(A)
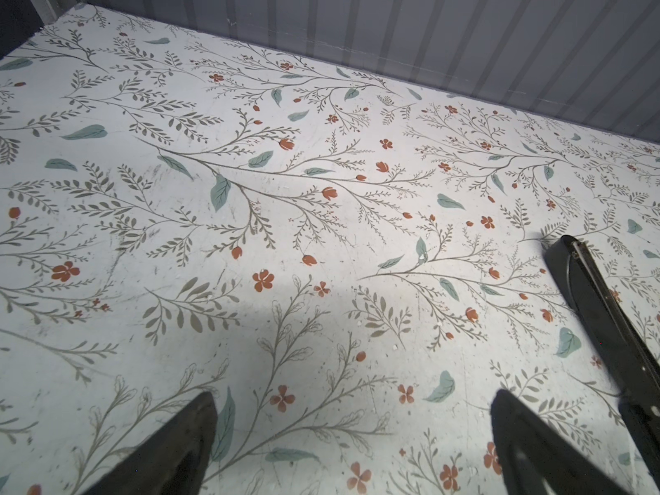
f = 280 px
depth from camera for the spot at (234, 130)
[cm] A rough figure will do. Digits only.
30
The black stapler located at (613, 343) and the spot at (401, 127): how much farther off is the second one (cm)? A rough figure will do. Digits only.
14
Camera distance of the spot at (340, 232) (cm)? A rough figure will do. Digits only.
25
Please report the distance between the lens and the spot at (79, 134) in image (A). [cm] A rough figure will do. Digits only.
27
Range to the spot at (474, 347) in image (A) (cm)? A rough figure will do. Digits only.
21
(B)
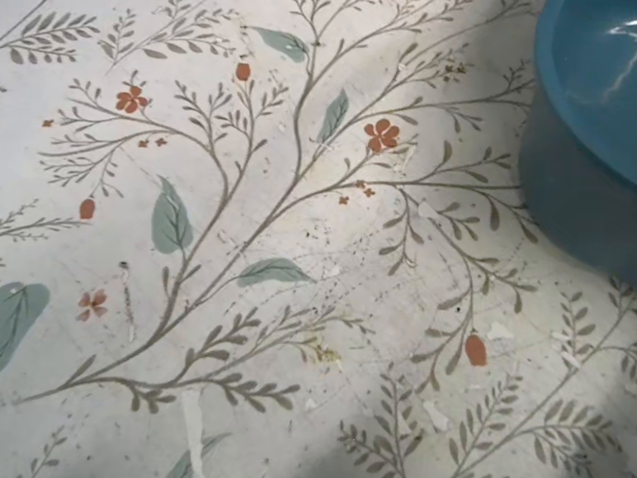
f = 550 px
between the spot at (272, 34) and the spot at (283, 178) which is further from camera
spot at (272, 34)
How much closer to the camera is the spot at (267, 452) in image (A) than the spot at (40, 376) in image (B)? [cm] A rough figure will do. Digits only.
3
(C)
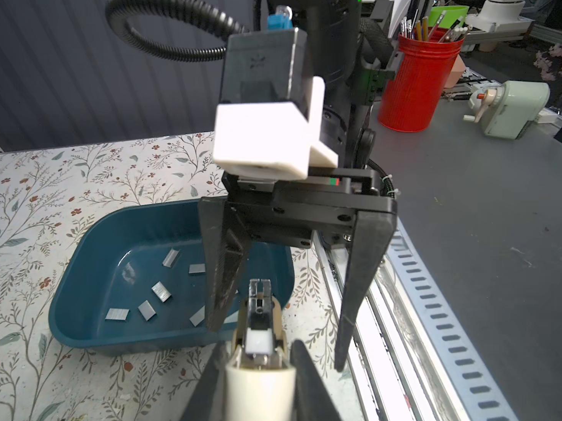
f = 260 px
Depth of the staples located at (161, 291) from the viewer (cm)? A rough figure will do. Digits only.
31
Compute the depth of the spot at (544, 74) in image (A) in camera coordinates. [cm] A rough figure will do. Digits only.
43
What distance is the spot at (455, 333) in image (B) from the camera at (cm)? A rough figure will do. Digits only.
19
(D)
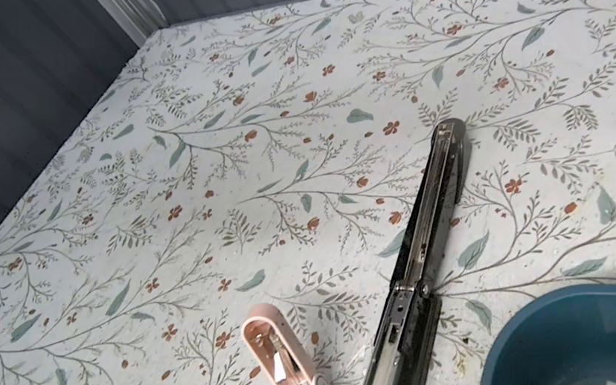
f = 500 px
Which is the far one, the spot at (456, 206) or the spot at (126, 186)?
spot at (126, 186)
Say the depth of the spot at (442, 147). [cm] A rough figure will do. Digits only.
38
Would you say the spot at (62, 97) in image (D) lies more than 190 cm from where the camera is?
No.
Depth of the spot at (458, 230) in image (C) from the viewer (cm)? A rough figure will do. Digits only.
39
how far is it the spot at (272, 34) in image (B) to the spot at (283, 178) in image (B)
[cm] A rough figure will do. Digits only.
8
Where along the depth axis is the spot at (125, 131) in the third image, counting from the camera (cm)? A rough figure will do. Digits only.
62
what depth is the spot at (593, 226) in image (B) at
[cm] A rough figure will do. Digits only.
17
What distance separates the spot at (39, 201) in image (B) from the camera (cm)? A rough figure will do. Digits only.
23
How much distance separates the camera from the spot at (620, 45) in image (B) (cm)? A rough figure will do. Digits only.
25
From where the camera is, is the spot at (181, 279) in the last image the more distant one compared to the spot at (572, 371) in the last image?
Yes.
